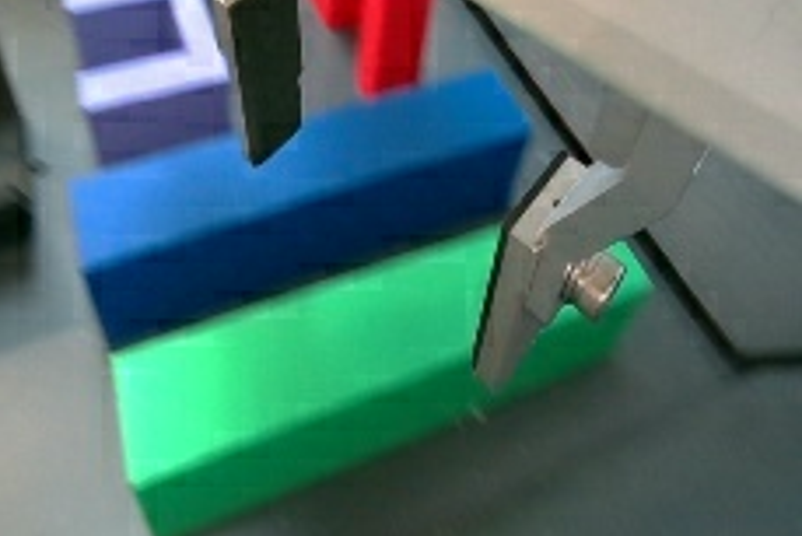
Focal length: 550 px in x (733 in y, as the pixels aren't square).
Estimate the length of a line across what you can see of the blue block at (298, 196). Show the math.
Actual size ≈ 19.5 cm
Opposite edges: (82, 269), (524, 121)
Size in the image = √((524 − 82)² + (269 − 121)²) = 466 px
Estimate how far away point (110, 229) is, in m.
0.20
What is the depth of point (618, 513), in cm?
17.6
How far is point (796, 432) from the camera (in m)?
0.19
